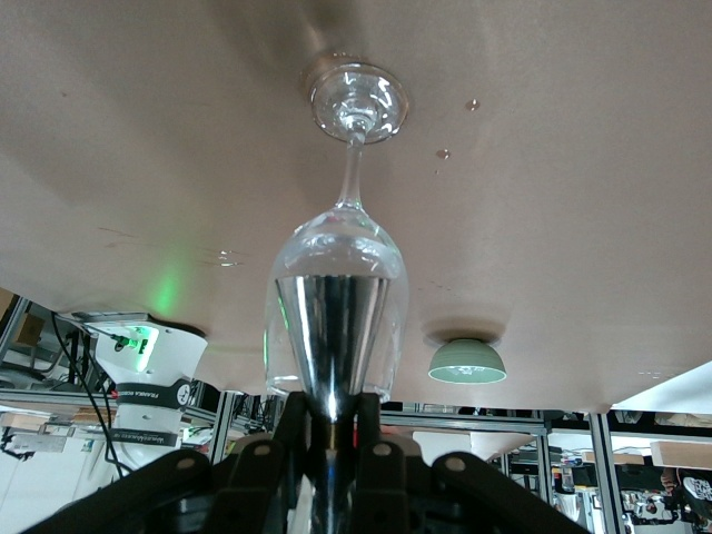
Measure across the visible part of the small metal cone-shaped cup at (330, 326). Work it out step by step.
Actual size ≈ 4.8 cm
Edge pixels: (329, 421), (332, 276)
Apparent size = √((332 - 329)² + (421 - 276)²) = 145 px
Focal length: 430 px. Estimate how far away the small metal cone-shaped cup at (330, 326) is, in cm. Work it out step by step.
Distance = focal length × actual size / apparent size = 430 × 4.8 / 145 = 14.2 cm
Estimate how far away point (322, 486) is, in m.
0.138
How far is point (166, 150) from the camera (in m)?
0.356
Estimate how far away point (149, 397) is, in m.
0.745
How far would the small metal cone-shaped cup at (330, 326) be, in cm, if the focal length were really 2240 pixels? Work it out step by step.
Distance = focal length × actual size / apparent size = 2240 × 4.8 / 145 = 74.2 cm
